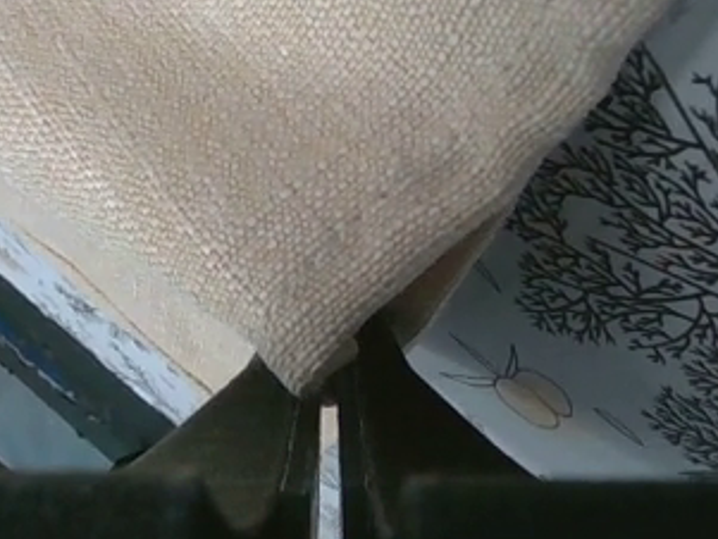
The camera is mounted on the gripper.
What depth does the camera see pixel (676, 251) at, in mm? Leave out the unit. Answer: 98
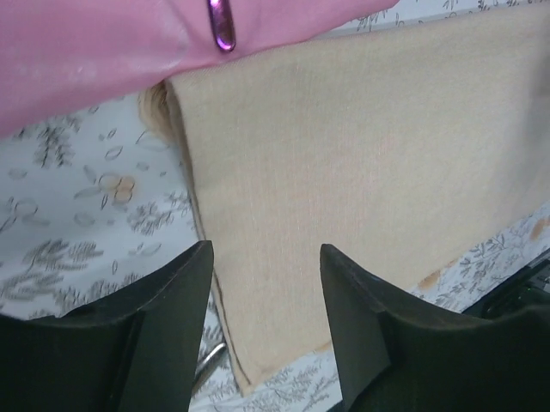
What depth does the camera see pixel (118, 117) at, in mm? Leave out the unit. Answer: 156
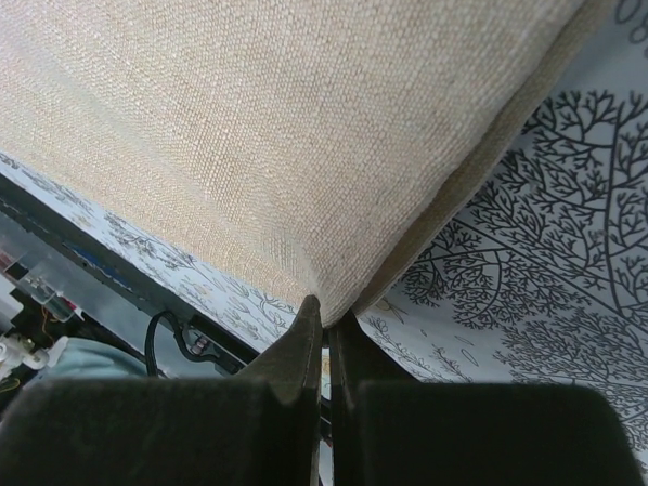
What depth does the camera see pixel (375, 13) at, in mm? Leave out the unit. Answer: 66
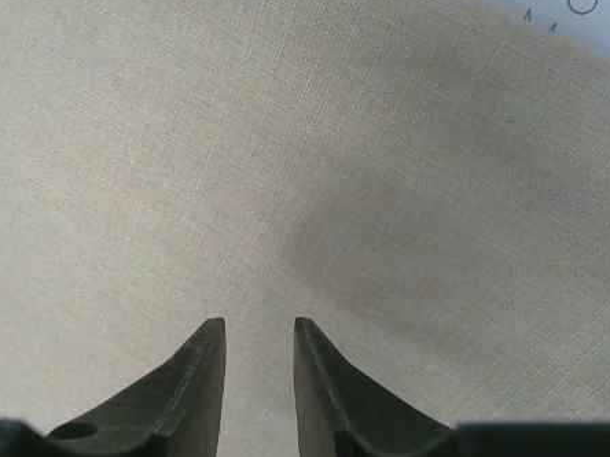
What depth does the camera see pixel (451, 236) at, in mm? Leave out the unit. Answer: 163
